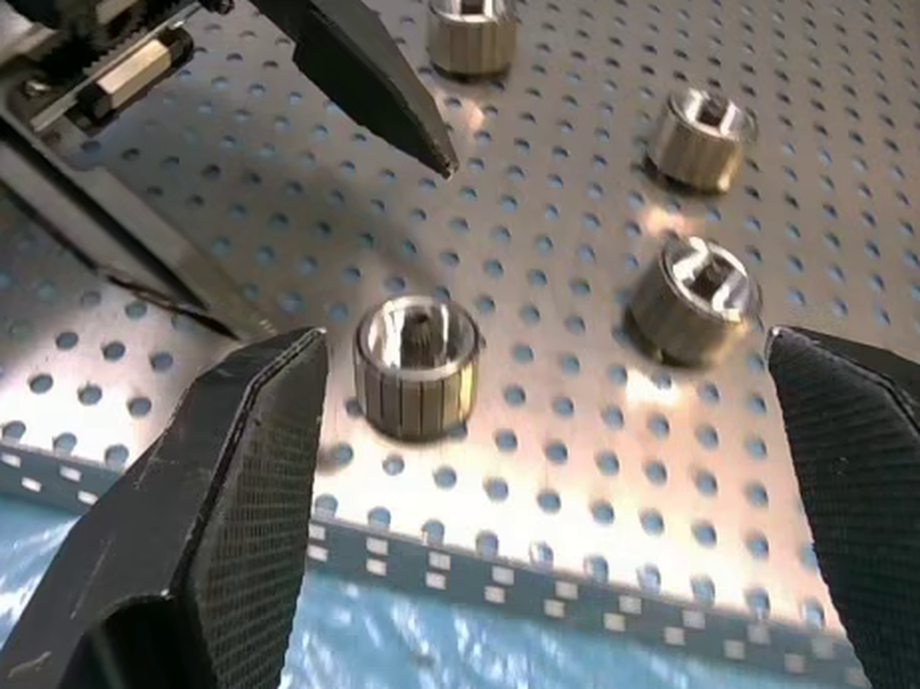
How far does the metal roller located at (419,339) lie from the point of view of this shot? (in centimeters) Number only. 22.1
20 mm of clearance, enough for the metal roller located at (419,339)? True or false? False
